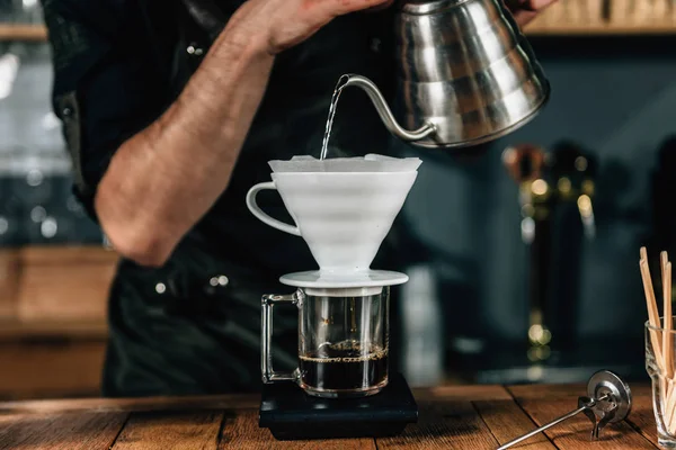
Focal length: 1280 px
The straight-line distance between the white ceramic dripper seen at (339, 205) and the wooden stirring stick seen at (667, 316) is 268 millimeters.
The camera is separated from the scale platform seen at (337, 413) by 991 millimeters.
From the lens, the wooden stirring stick seen at (667, 316) is about 988 millimeters away.
